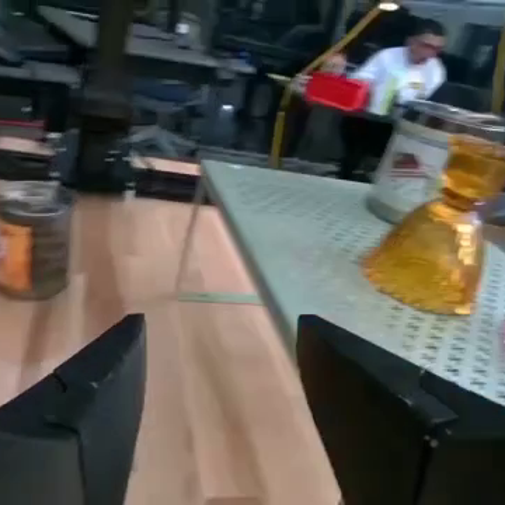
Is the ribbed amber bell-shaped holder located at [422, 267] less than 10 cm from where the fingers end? no
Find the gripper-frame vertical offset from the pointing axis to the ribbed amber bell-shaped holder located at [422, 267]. down by 4.2 cm
